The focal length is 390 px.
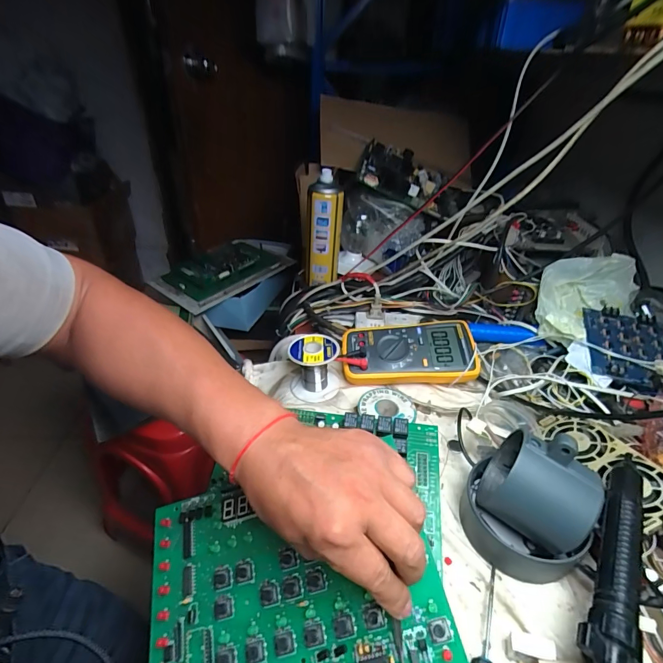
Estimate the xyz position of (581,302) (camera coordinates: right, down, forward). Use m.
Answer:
(0.368, -0.042, 0.568)

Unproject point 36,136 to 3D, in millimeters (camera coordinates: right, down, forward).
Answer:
(-912, -604, 1193)

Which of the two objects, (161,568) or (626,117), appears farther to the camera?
(626,117)

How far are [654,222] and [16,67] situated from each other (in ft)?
5.53

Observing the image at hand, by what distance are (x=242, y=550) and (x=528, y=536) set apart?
245 mm

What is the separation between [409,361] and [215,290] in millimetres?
536

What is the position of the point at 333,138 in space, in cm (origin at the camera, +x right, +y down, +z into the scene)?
(0.5, -44.7, 89.1)

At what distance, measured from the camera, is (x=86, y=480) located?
3.502 feet

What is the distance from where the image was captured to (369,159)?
0.83 meters

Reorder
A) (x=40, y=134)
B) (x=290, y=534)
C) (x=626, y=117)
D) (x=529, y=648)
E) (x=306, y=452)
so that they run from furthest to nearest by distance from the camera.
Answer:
(x=40, y=134) > (x=626, y=117) > (x=529, y=648) > (x=306, y=452) > (x=290, y=534)

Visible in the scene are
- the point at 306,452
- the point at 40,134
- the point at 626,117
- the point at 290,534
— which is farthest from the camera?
the point at 40,134

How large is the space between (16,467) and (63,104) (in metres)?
1.13

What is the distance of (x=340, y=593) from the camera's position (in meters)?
0.27

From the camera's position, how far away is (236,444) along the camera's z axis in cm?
26.5

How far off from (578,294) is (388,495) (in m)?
0.49

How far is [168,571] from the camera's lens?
310 mm

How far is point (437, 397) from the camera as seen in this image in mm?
509

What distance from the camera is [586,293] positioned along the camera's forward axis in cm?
56.4

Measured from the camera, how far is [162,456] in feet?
2.35

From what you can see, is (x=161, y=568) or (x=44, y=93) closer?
(x=161, y=568)

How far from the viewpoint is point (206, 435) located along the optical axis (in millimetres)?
274

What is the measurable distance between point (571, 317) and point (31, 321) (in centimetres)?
60.4

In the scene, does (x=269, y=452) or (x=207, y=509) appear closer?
(x=269, y=452)
